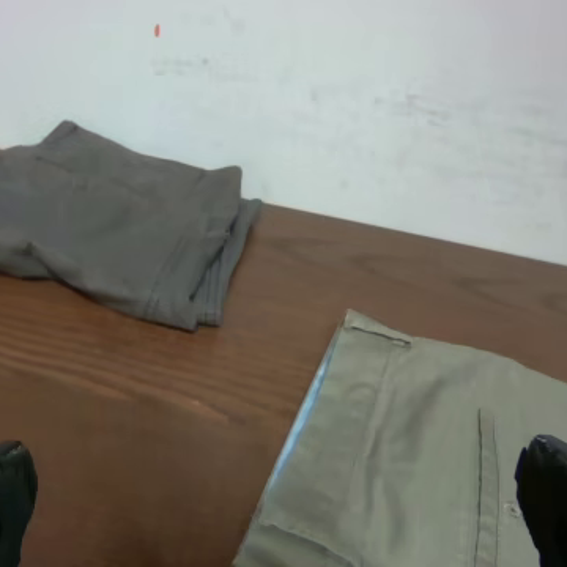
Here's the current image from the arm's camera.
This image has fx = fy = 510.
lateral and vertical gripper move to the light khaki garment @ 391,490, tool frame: right 6.5 centimetres / down 16.3 centimetres
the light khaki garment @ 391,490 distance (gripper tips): 22.5 centimetres
